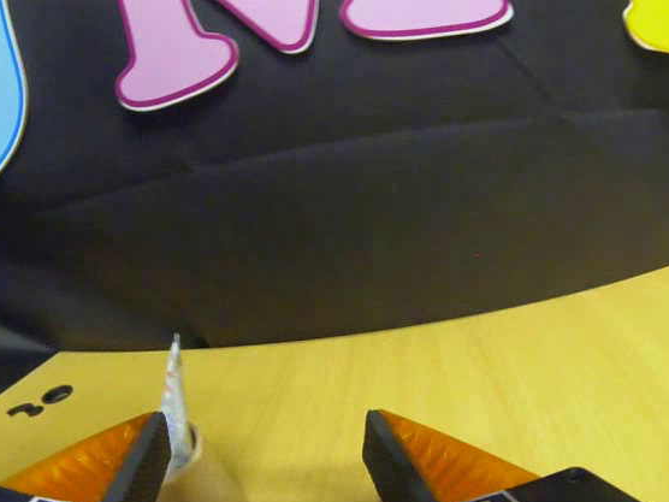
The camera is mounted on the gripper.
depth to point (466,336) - 40.1 centimeters
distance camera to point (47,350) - 49.8 centimeters
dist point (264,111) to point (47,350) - 56.4 centimeters
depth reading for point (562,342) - 33.7 centimeters
